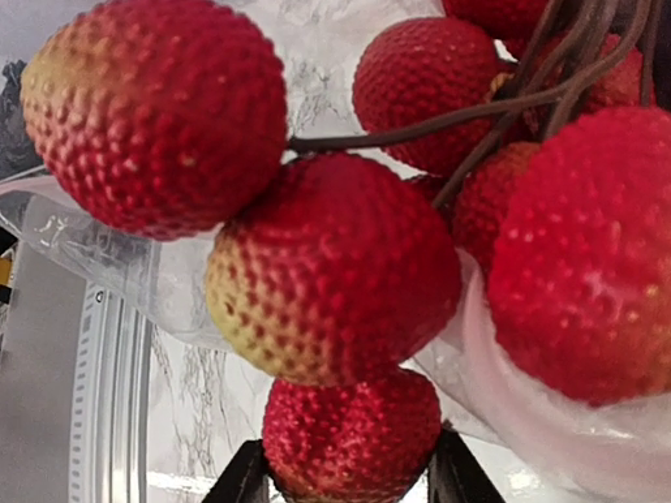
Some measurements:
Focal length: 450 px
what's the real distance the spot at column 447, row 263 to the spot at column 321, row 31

281 millimetres

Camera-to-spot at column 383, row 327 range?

62 millimetres

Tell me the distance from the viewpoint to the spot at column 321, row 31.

296 millimetres

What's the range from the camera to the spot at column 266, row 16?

362 millimetres

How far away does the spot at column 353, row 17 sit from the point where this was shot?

278 millimetres

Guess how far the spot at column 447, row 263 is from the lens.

67 millimetres

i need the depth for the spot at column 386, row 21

255 millimetres

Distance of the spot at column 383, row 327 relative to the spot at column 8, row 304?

794 millimetres

